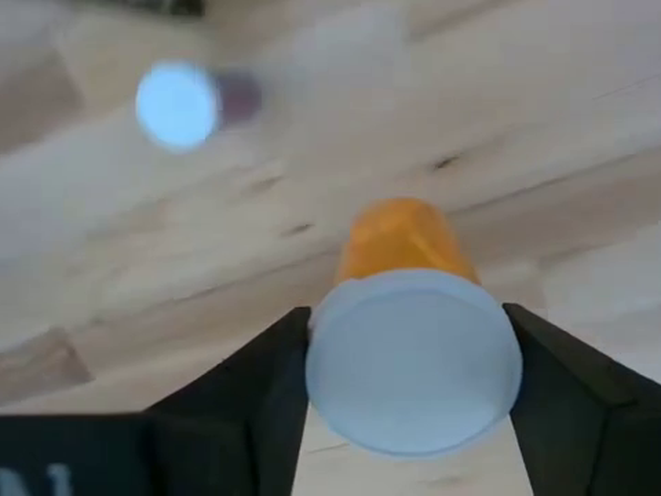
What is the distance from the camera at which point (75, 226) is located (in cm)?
23.1

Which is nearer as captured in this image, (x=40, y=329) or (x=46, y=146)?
(x=46, y=146)

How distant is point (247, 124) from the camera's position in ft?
0.655

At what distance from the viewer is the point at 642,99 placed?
0.174 meters

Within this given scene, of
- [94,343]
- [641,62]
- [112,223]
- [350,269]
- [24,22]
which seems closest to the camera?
[350,269]

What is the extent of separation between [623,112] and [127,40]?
0.686 ft

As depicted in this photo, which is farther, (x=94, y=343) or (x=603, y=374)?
(x=94, y=343)

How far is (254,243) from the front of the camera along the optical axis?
0.222m

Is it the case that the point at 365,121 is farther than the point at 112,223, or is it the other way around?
the point at 112,223

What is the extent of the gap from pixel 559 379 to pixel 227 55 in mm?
175

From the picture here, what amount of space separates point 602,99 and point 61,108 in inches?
9.24

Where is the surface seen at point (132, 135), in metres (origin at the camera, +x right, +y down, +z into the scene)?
(-0.090, -0.051, 0.208)

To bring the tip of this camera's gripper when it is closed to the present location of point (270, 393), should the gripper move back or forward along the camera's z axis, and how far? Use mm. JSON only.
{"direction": "back", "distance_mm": 36}

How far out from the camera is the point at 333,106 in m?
0.192

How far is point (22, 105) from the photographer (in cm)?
20.8

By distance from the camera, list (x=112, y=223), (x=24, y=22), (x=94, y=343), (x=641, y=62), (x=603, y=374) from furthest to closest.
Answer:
1. (x=94, y=343)
2. (x=112, y=223)
3. (x=24, y=22)
4. (x=641, y=62)
5. (x=603, y=374)

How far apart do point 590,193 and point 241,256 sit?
16.6 centimetres

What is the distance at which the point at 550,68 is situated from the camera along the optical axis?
0.572 ft

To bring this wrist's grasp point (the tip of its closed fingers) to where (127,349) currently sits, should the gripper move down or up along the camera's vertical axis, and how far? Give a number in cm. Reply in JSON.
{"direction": "down", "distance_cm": 3.9}

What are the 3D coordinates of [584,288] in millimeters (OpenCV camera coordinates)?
(124, 20, 210)

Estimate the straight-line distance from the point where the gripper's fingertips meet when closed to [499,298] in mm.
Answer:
129

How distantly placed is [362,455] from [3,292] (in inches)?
8.84

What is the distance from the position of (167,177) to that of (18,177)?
7.5cm

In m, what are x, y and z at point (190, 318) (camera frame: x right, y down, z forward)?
(-0.075, 0.038, 0.245)

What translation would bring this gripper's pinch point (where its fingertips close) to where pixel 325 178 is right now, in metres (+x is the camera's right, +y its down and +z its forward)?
(-0.018, -0.051, 0.097)

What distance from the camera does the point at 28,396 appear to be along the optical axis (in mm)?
283

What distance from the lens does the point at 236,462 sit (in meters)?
0.061
